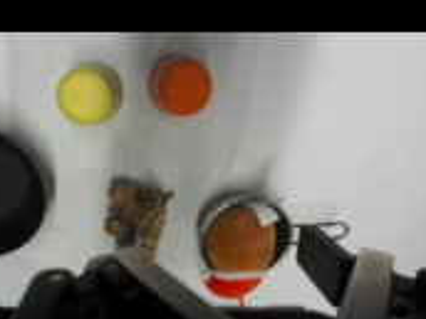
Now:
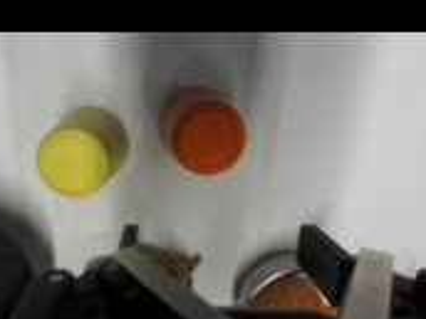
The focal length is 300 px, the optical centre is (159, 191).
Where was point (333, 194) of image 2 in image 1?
[277, 148]
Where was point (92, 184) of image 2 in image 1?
[98, 114]
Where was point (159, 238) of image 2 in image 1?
[142, 174]
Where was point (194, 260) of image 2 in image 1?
[168, 195]
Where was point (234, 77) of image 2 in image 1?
[208, 48]
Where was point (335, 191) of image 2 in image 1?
[279, 146]
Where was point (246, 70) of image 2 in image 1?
[218, 43]
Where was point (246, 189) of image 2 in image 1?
[212, 139]
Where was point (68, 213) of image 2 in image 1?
[70, 148]
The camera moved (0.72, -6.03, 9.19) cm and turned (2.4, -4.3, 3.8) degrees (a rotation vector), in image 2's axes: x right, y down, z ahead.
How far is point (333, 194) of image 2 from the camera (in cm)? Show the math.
Match in image 1: (277, 148)
Lens distortion: small
Corrected for the turn = (277, 148) rotated by (-2.4, 4.3, -3.8) degrees = (300, 151)
Parallax in y = 151 − 194 = -43 px
Pixels from centre = 151 − 191 = -40 px
Depth = (focal length × move down − pixels from centre × move ahead) ÷ parallax = (300 × (-6.03) − (-40) × 9.19) ÷ (-43) = (-1809 − (-367.6)) ÷ (-43) = -1441.4 ÷ (-43) = 33.5 cm
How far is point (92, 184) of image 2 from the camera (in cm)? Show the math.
Match in image 1: (98, 114)
Lens distortion: small
Corrected for the turn = (98, 114) rotated by (-2.4, 4.3, -3.8) degrees = (117, 132)
Parallax in y = 132 − 184 = -52 px
Pixels from centre = 132 − 191 = -59 px
Depth = (focal length × move down − pixels from centre × move ahead) ÷ parallax = (300 × (-6.03) − (-59) × 9.19) ÷ (-52) = (-1809 − (-542.21)) ÷ (-52) = -1266.79 ÷ (-52) = 24.4 cm
